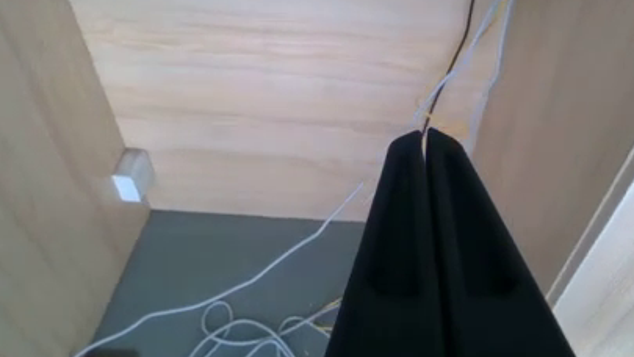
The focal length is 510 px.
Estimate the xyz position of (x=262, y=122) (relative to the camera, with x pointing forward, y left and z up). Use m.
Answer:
(1.086, 0.105, 0.110)

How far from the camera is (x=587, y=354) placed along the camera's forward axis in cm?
64.3

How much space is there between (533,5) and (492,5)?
0.101m

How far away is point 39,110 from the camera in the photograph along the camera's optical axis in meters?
0.905

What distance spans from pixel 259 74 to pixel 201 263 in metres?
0.475

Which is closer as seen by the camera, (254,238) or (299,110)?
(299,110)

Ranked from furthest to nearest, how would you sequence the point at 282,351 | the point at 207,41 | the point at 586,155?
the point at 282,351 → the point at 207,41 → the point at 586,155

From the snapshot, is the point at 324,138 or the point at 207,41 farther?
the point at 324,138

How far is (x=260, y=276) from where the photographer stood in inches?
47.38

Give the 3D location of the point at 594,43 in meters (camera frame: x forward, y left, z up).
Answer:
(0.505, -0.282, 0.137)

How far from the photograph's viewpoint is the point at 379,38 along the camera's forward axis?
0.901 metres

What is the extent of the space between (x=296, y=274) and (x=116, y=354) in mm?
381

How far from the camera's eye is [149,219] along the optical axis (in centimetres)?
131.5

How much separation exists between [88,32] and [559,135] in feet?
2.668

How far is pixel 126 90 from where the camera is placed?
1.073 metres

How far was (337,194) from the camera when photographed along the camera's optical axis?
1219mm

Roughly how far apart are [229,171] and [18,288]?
1.464ft

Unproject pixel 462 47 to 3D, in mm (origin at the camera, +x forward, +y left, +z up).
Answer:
(877, -250, 222)

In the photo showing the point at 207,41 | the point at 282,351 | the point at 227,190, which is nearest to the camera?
the point at 207,41

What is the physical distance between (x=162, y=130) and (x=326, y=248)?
43.7 cm

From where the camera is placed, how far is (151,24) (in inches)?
37.55

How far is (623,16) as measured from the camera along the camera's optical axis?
44.6 centimetres
